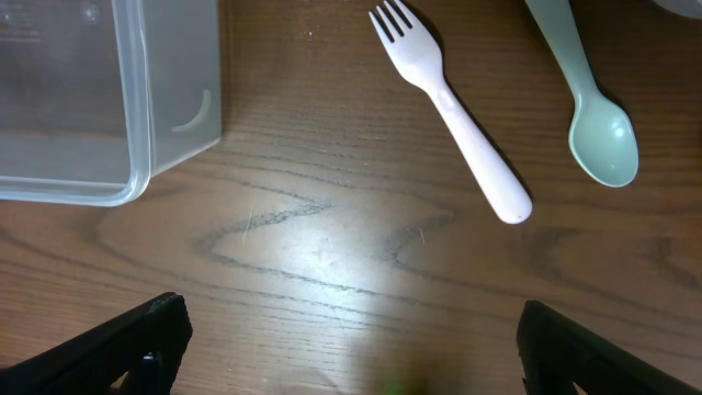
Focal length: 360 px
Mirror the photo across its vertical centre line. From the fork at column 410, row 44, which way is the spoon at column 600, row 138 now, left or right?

left

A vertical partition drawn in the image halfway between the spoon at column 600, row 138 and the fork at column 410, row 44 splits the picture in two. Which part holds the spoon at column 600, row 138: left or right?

right

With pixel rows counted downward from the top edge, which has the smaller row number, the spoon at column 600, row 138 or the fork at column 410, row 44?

the fork

